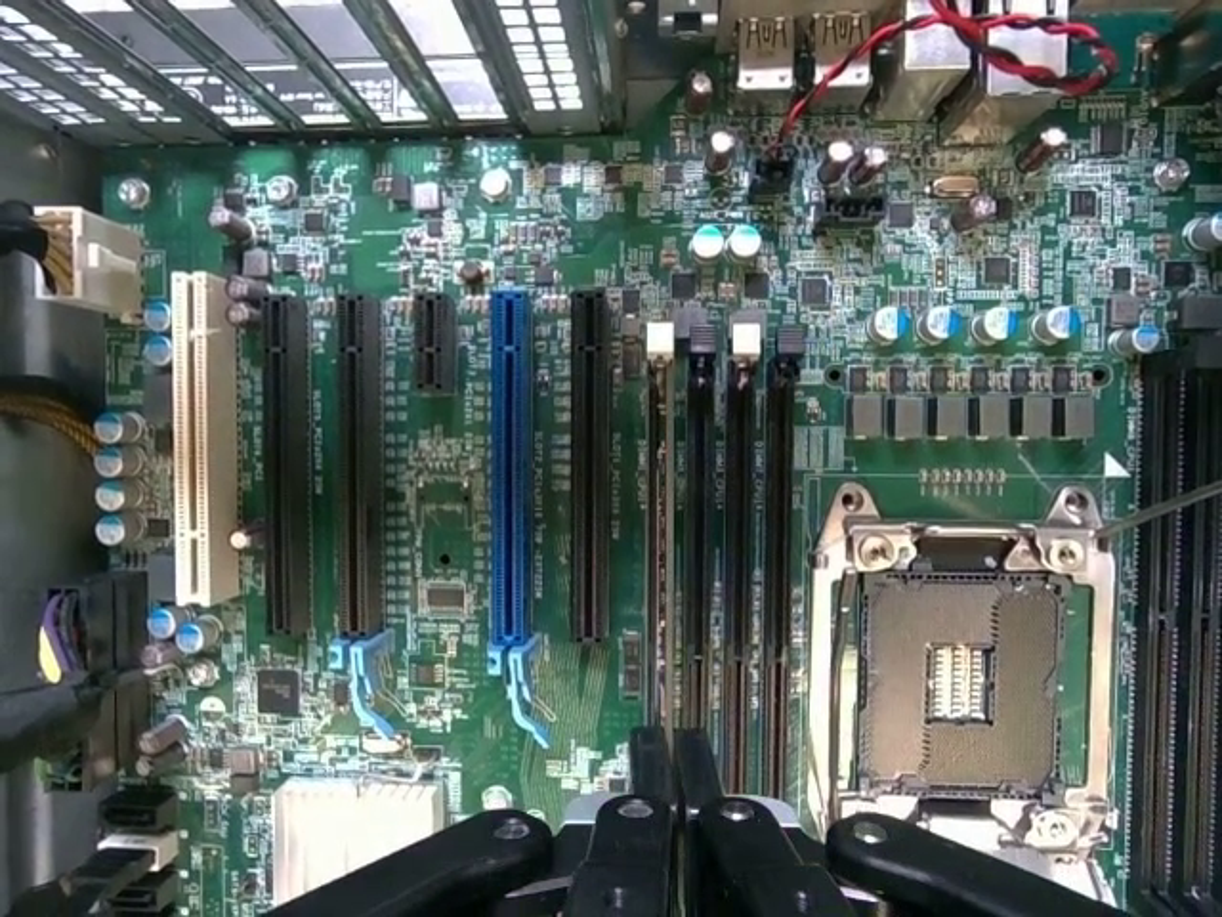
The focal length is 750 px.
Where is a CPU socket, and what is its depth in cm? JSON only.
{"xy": [957, 690], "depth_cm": 19.4}
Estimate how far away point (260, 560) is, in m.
0.206
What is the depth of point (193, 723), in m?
0.210
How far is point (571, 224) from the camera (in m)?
0.198
